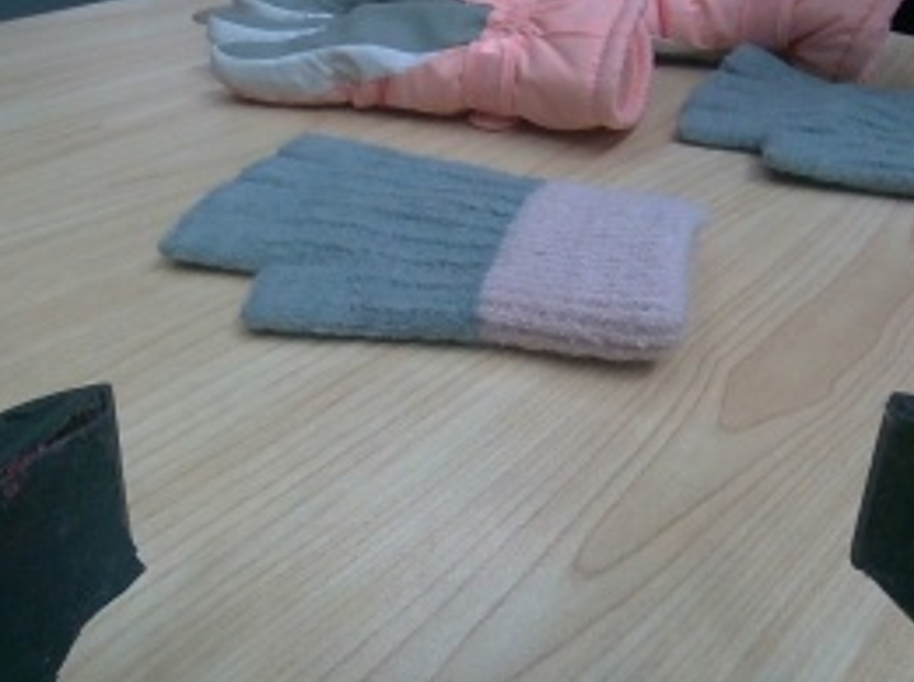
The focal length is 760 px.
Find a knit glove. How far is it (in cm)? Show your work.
Location: (397, 243)
Endpoints: (178, 224), (687, 265)
Apparent size = sqrt((687 - 178)^2 + (265 - 224)^2) = 511 px
Real size: about 15.4 cm
Distance = focal length * real size / apparent size = 760 * 15.4 / 511 = 22.9 cm
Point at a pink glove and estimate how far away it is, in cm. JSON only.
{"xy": [814, 15], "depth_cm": 33.8}
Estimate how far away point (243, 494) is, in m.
0.17
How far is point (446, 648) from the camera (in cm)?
13.8
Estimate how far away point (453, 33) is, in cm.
30.9
